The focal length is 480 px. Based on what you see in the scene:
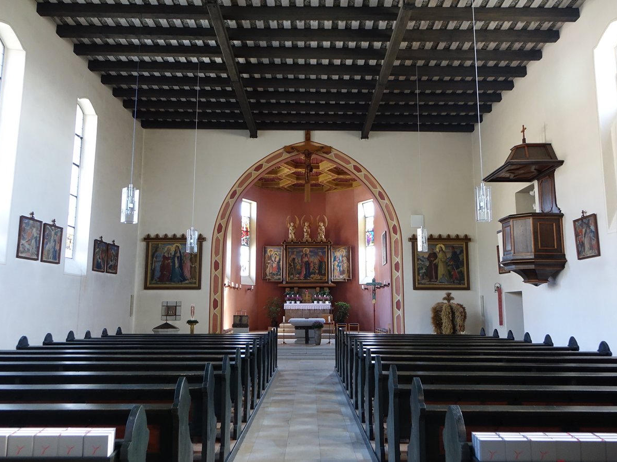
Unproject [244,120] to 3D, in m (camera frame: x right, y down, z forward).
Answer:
(-1.74, -3.03, 13.06)

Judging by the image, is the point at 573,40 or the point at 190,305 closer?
the point at 573,40

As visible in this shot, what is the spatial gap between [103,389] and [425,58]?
28.9ft

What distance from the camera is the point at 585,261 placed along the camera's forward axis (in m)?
7.92

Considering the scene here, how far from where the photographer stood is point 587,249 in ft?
25.6

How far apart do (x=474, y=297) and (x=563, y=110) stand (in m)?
5.90

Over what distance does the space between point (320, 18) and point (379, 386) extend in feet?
21.2

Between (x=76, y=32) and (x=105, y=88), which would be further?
(x=105, y=88)

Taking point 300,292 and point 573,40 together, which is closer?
point 573,40

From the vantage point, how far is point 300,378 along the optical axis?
30.3 feet

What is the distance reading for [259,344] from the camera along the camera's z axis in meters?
7.39

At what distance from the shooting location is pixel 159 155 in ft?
44.8

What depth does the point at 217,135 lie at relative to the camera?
45.2 feet

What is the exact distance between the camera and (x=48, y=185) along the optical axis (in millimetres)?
8888

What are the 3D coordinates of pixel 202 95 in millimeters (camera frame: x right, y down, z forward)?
(-2596, -3313, 11659)

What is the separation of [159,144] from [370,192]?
625 centimetres

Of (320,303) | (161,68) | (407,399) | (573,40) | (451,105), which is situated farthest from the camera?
(320,303)

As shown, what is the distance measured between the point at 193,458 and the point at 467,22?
27.7 ft

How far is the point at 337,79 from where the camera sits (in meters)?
11.1

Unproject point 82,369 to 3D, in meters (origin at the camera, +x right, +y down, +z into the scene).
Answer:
(-2.18, 1.34, 4.60)

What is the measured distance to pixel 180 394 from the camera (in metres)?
2.92

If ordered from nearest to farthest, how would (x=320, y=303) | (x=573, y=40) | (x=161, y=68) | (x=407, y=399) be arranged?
(x=407, y=399)
(x=573, y=40)
(x=161, y=68)
(x=320, y=303)

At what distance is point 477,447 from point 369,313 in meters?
15.9
